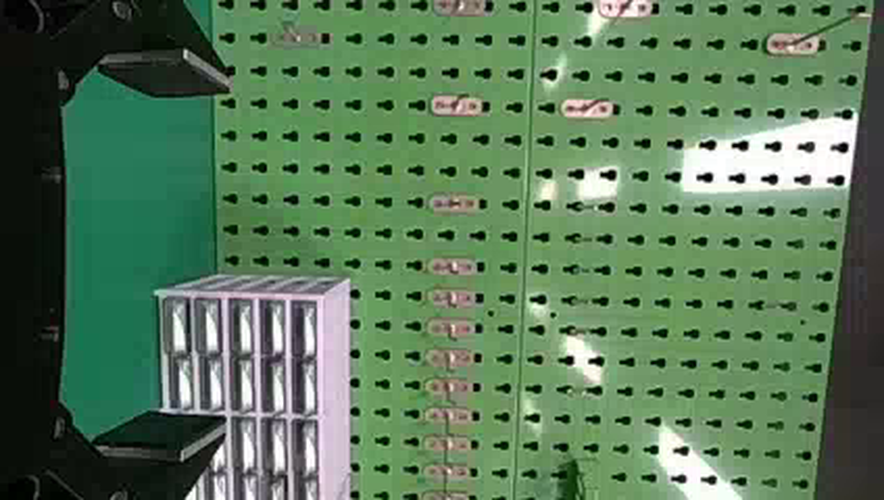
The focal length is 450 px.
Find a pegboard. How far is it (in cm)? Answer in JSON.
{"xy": [645, 238], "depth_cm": 70.6}
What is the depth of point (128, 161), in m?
0.53
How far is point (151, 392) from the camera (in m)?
0.58
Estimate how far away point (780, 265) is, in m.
0.70
